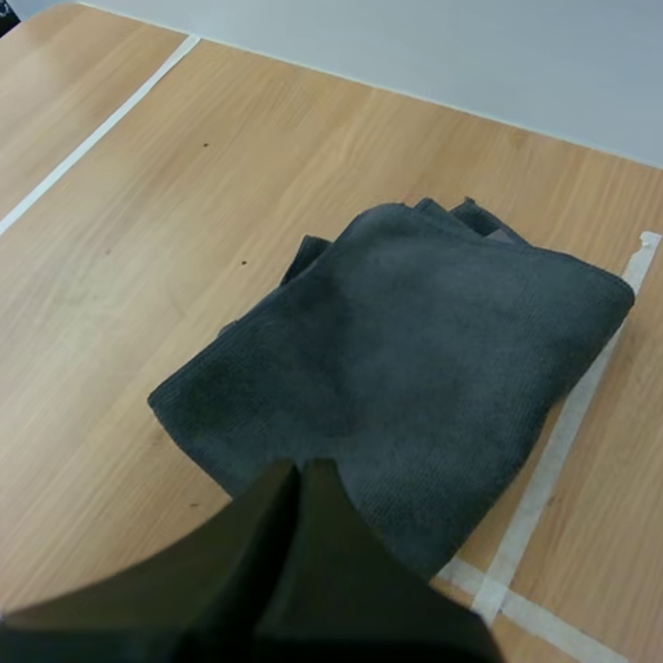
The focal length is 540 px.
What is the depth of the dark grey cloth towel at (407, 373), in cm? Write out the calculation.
True size ≈ 15.8 cm
Opposite edges: (281, 285), (526, 456)
Size in pixels = sqrt((526 - 281)^2 + (456 - 285)^2) = 299 px
Depth = focal length * true size / size in pixels = 540 * 15.8 / 299 = 28.5 cm
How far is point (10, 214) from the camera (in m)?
0.432
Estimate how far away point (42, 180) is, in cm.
44.7
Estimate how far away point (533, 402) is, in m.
0.265
